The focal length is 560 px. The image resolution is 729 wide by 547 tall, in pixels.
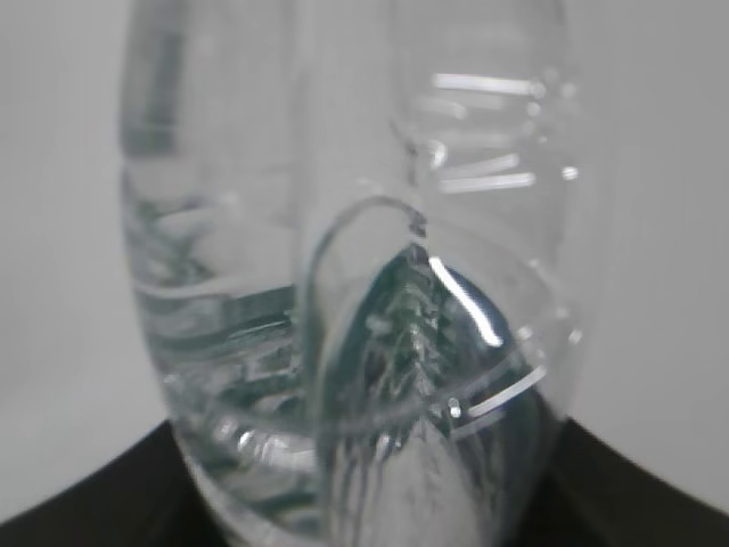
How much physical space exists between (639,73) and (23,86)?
32.0 cm

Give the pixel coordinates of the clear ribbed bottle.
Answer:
[354,285]

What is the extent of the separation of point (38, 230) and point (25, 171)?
0.027 m

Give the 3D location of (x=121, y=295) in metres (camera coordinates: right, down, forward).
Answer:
(-0.137, 0.024, 0.314)

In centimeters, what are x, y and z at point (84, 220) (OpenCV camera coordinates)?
(-14.4, -1.6, 28.7)

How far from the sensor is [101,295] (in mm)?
300

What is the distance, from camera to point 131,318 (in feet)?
1.063

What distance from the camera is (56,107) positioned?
0.873 ft

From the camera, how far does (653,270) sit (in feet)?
1.011

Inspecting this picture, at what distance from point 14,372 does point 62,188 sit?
0.087 m

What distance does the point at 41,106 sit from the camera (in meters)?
0.258

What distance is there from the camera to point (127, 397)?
0.324 m

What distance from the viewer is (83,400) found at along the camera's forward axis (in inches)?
11.45

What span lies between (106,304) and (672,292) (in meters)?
0.307

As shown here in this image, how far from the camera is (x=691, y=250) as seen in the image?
30.7 cm

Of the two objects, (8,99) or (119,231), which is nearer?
(8,99)

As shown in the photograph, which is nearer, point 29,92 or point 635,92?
point 29,92
